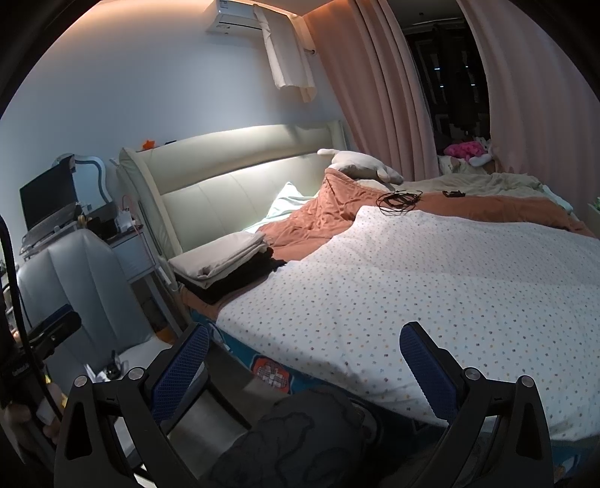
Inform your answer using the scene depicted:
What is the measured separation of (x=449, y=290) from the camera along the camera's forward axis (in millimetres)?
505

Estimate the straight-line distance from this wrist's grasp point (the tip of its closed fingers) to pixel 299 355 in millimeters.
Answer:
374

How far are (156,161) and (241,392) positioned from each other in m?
1.178

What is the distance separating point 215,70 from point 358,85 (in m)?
1.198

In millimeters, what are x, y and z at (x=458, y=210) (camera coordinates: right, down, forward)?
(723, -225, 886)

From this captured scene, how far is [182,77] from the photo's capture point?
38.97 inches

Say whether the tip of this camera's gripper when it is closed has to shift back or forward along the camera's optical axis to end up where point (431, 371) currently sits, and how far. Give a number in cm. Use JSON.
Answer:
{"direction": "back", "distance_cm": 5.4}

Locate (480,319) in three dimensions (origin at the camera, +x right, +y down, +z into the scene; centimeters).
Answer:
(38.8, 13.3, 38.3)

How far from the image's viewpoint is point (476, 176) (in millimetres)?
1160

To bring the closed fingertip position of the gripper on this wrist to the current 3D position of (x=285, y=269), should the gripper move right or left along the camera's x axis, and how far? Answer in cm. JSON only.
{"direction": "left", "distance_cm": 6.6}

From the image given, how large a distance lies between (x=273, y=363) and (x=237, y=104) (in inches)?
63.11

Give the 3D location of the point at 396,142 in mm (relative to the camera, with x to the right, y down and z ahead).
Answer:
(785, -976, 1657)

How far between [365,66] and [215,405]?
2539mm

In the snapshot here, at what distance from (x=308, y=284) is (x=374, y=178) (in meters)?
1.030

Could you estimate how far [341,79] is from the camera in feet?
5.297

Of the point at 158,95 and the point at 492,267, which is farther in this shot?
the point at 158,95

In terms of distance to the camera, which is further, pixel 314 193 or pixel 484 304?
pixel 314 193

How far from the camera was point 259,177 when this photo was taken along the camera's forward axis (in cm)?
136.6

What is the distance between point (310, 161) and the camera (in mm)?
1686

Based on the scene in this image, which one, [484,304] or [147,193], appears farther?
[147,193]

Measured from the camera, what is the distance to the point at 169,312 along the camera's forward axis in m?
0.879

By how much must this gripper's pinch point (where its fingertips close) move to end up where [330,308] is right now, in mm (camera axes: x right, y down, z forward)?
(67, 88, 442)

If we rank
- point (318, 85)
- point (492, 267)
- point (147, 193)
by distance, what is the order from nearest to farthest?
point (492, 267)
point (147, 193)
point (318, 85)

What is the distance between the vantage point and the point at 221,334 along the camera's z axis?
2.514 feet

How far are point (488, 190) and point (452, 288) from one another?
93.3cm

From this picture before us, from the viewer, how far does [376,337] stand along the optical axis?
1.466 ft

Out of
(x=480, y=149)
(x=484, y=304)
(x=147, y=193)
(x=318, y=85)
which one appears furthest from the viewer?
(x=318, y=85)
